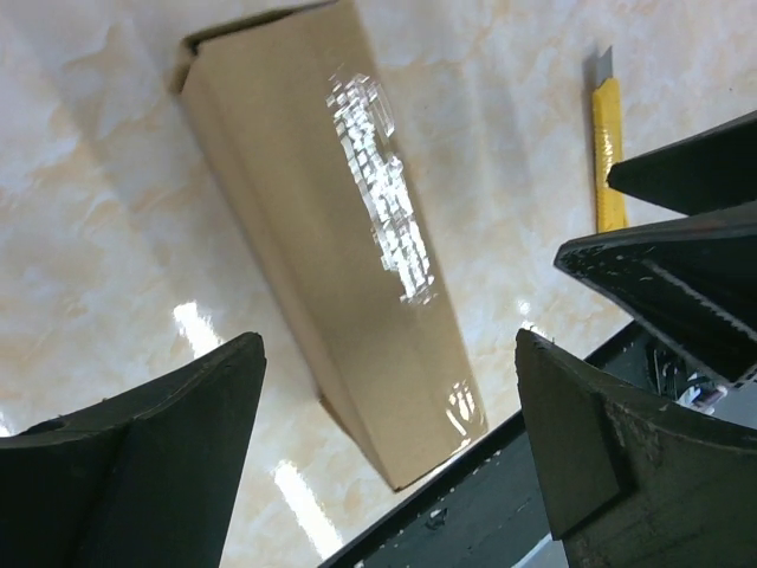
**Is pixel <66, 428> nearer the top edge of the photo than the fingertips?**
no

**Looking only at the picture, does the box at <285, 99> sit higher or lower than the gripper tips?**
higher

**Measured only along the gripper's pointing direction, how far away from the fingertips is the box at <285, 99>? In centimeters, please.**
4.6 centimeters

